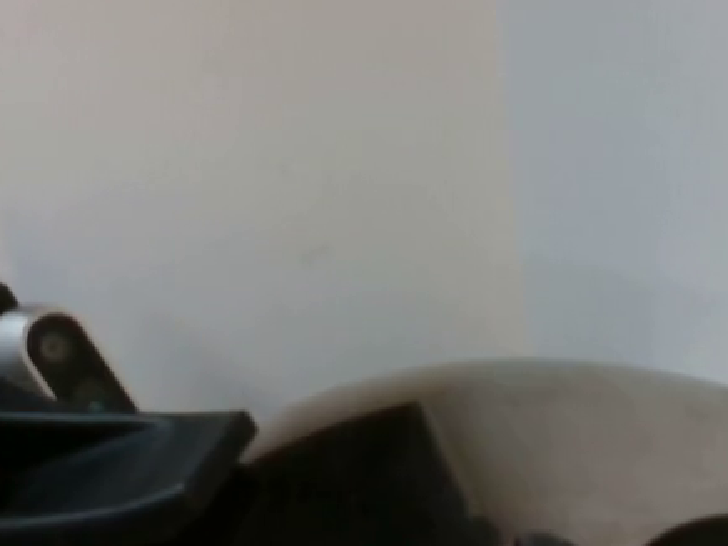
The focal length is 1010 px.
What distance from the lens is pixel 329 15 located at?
992 millimetres

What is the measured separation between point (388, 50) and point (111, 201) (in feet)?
1.002

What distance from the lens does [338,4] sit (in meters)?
0.991

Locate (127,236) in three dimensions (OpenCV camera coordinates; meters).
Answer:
(-0.228, -0.035, 0.976)

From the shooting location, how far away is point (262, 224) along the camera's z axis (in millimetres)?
1007

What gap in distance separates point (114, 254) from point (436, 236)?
32.4 centimetres

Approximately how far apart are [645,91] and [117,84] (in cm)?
47.2

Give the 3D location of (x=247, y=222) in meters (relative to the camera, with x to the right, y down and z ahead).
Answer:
(-0.115, -0.050, 1.003)

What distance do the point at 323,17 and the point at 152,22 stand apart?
161mm

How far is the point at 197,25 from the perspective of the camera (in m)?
0.965

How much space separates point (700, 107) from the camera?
772 mm

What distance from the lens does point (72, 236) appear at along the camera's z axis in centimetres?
96.7

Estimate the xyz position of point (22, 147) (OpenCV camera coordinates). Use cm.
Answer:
(-31.8, -11.6, 94.9)

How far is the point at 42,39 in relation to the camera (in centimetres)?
94.0

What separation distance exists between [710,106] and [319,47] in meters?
0.387

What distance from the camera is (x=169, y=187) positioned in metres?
0.979

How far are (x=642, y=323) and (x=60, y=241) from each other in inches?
21.21

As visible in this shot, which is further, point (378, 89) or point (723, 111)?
point (378, 89)

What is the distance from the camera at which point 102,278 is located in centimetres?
97.6
